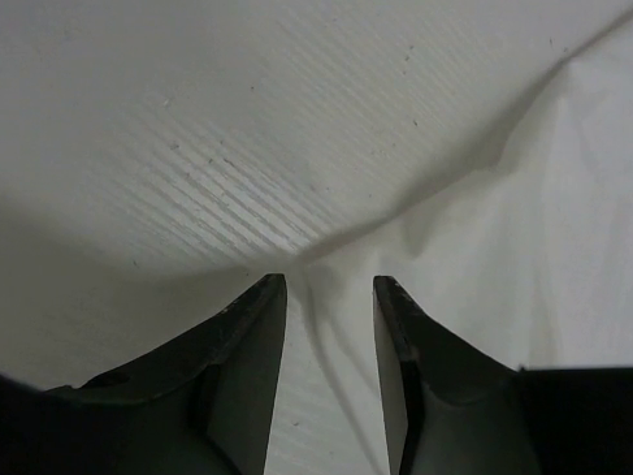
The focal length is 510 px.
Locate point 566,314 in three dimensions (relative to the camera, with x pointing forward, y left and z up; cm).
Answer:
(24.4, -12.3, -3.8)

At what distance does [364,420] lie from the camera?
0.611ft

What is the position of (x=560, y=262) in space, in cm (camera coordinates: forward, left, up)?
(23.7, -11.8, -1.2)

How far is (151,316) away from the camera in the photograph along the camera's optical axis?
14.4 cm

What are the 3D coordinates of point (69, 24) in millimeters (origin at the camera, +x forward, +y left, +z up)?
(128, 61, 53)

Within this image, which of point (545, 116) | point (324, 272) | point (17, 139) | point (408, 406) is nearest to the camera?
point (408, 406)

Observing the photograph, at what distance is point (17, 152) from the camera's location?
0.410 ft

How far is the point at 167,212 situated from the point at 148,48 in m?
0.044

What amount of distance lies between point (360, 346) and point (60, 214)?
0.106m

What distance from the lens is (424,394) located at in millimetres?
66

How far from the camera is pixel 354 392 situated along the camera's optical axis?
0.182m

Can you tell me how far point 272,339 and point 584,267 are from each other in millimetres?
186

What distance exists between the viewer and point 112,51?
133 mm

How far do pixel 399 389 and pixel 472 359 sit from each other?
0.043ft

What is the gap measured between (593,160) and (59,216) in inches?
9.24

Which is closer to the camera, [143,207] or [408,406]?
[408,406]

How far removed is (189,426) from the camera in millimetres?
67

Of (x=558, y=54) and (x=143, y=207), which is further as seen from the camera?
(x=558, y=54)

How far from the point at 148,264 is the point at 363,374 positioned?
8.6 cm

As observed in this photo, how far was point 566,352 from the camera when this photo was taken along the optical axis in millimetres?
246

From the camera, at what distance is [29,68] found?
124 millimetres

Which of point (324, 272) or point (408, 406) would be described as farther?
point (324, 272)

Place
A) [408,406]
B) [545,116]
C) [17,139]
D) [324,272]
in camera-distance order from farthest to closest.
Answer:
1. [545,116]
2. [324,272]
3. [17,139]
4. [408,406]
